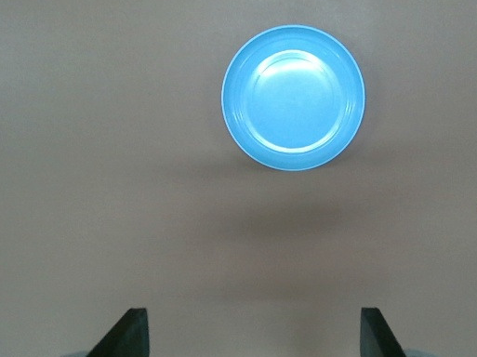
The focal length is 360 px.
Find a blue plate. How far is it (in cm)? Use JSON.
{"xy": [292, 91], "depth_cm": 51.0}
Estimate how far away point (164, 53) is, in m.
0.506
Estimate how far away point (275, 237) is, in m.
0.572
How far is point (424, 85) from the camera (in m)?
0.508
